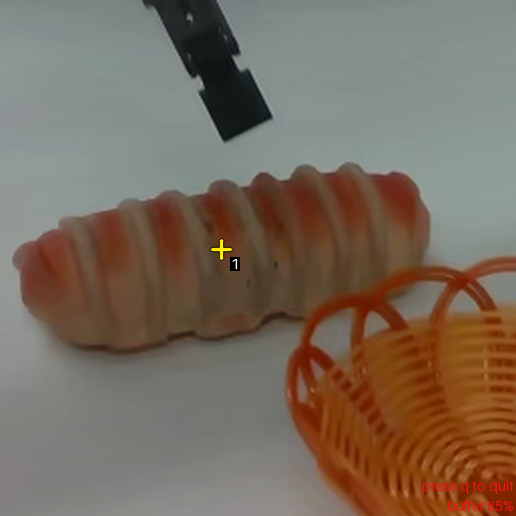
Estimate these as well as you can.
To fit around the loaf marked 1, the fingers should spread 0.053 m.
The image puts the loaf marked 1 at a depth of 0.406 m.
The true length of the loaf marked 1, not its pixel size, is 0.145 m.
